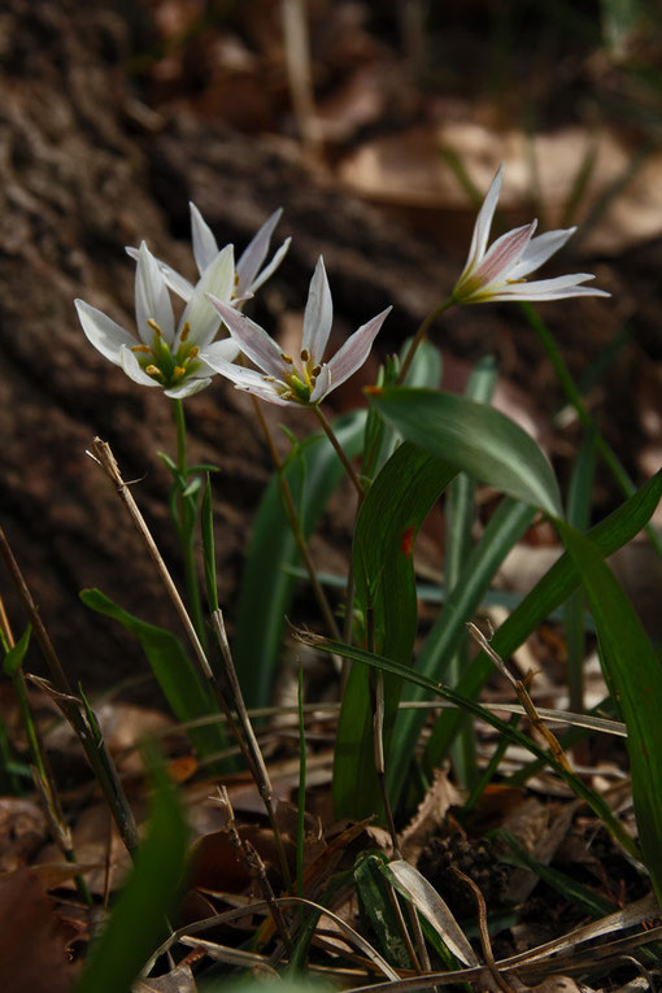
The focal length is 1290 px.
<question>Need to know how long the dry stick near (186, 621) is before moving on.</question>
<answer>approx. 11.4 centimetres</answer>
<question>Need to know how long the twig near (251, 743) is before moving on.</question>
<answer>approx. 6.9 centimetres</answer>
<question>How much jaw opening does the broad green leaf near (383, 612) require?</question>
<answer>approx. 1.4 centimetres</answer>
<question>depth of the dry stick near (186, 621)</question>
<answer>approx. 30.5 centimetres</answer>
